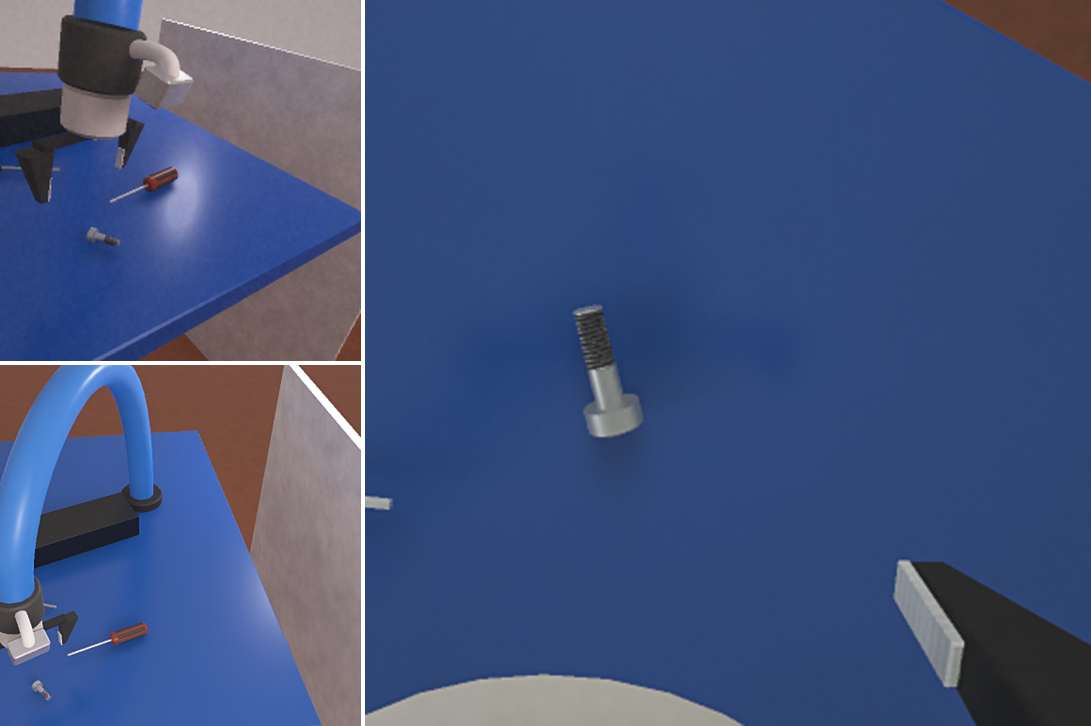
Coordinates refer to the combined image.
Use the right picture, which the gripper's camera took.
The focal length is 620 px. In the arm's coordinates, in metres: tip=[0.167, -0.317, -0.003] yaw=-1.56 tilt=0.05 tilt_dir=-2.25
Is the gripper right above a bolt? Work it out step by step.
Bolt: pixel (610, 402)
Spot straight below the gripper: (629, 438)
Gap right in the picture: about -0.005 m
Gap up in the picture: about 0.015 m
Picture right, in the arm's axes = (cos(yaw), sin(yaw)) = (cos(-1.56), sin(-1.56)) = (0.011, -1.000)
Picture up, in the arm's axes = (-sin(yaw), cos(yaw)) = (1.000, 0.011)
Move = gap right * picture right + gap up * picture up = -0.005 * (0.011, -1.000) + 0.015 * (1.000, 0.011) = (0.015, 0.005) m
Goal = tip + move = (0.167, -0.317) + (0.015, 0.005) = (0.182, -0.312) m
Distance to move = sqrt(0.015^2 + 0.005^2) = 0.016 m
Lined up (within 0.02 m)? 0.016 < 0.02, so yes
